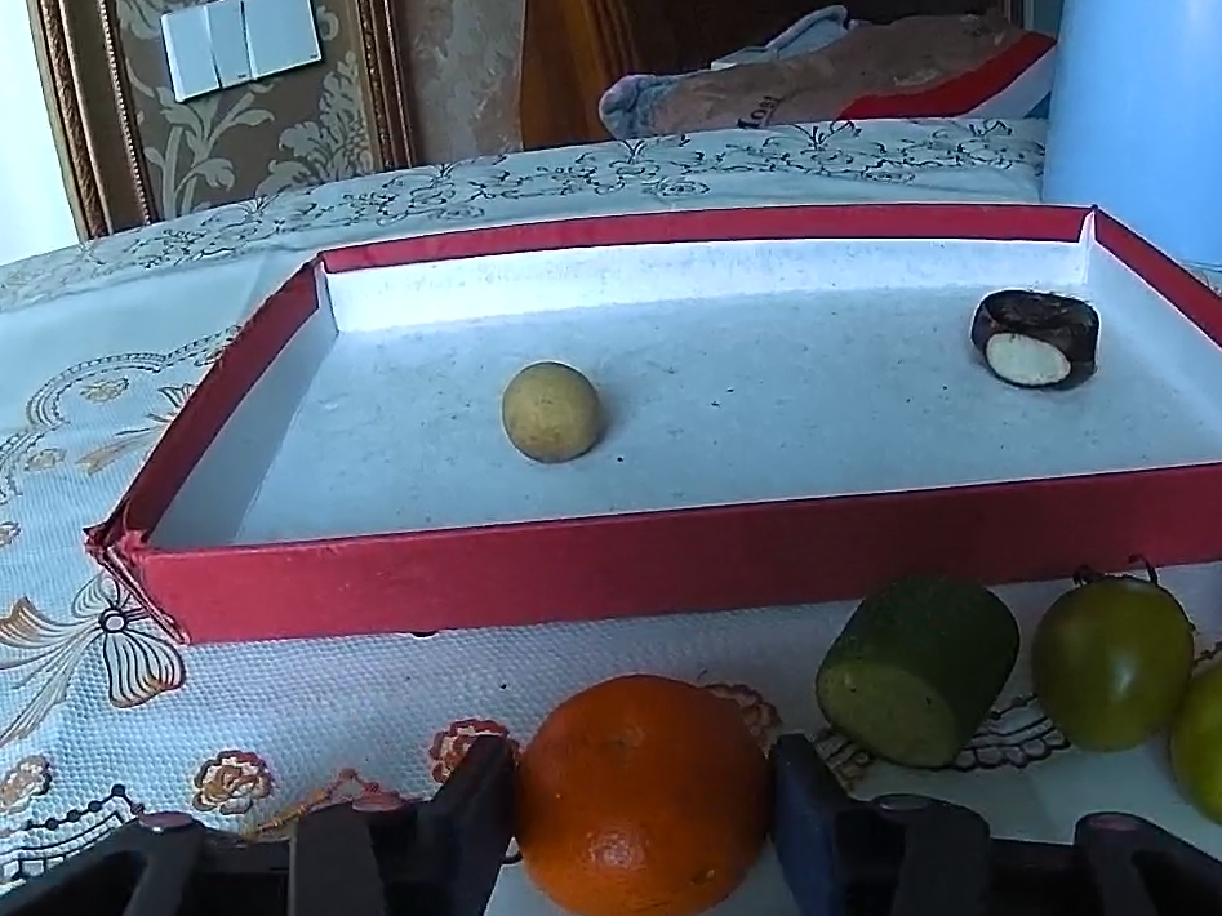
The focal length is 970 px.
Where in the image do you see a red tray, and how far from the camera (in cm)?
(715, 559), 20.5 cm

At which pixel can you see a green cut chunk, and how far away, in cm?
(915, 668), 16.5 cm

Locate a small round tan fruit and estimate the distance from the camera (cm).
(552, 410), 26.1 cm

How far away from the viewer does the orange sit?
13.2 cm

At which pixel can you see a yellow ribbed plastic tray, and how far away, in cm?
yellow ribbed plastic tray not found

